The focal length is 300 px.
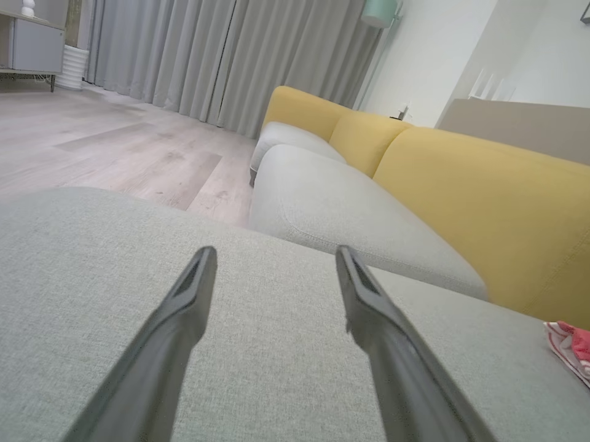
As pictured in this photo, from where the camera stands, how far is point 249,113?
351.6 centimetres

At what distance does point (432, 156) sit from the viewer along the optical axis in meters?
1.243

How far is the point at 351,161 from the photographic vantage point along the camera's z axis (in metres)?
2.024

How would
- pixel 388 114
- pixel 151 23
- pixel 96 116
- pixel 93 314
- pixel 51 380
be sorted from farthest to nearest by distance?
1. pixel 151 23
2. pixel 388 114
3. pixel 96 116
4. pixel 93 314
5. pixel 51 380

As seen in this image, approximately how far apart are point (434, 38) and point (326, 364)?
2.582 m

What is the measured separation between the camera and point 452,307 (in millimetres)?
432

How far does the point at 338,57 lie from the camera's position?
3409mm

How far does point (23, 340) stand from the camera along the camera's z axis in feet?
0.561

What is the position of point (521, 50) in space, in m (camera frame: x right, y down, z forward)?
(1.256, -0.948, 1.722)

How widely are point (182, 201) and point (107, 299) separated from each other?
1.171 meters

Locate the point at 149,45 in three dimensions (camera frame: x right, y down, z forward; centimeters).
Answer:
(-155.2, -188.7, 313.2)

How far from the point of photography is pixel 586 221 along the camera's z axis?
2.124 ft

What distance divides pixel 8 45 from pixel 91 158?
3.961ft

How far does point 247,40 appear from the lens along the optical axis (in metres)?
3.233

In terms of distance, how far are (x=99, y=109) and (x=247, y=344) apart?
9.041ft

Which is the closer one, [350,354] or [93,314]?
[93,314]

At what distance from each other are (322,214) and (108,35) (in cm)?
366.3

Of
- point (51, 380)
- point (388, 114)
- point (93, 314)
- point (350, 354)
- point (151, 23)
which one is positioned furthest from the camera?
point (151, 23)

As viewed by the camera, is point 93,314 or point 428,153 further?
point 428,153

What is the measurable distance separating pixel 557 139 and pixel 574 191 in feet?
1.833

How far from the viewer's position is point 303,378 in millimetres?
221

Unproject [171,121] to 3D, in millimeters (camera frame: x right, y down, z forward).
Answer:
(-1180, -952, 2826)

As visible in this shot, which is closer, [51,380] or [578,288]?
[51,380]
